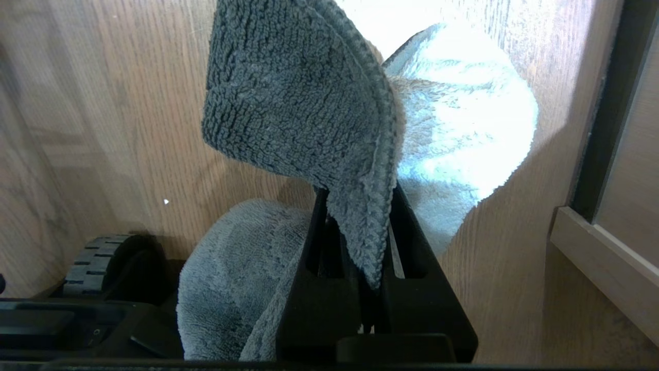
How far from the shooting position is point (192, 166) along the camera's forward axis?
0.50 meters

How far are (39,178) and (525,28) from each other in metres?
0.73

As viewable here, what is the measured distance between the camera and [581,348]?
2.036 ft

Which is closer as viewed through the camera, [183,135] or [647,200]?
[647,200]

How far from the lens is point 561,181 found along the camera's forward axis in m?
0.48

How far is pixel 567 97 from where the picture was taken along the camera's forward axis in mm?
432

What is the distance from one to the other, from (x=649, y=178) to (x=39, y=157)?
32.49 inches

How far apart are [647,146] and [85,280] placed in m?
0.72

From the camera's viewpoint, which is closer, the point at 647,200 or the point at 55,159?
the point at 647,200

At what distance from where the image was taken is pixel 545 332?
60.6 centimetres

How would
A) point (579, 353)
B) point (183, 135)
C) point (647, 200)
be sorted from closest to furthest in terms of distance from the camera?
point (647, 200)
point (183, 135)
point (579, 353)

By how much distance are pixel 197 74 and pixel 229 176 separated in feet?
0.49

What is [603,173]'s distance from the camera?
0.43 meters

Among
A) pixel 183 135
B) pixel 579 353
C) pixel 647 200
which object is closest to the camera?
pixel 647 200

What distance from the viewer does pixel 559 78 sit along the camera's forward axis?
423mm

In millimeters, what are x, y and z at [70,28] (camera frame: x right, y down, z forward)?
(-337, -207, 427)

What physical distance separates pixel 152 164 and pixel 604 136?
0.64 m

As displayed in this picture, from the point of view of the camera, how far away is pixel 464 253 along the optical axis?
0.54 m

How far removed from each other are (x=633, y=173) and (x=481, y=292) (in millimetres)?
288

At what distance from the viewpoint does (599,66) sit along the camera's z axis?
16.42 inches

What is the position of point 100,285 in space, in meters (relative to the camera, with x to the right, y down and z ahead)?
(-0.305, 0.131, 0.438)

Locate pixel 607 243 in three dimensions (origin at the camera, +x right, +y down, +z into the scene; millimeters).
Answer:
(360, 73, 422)
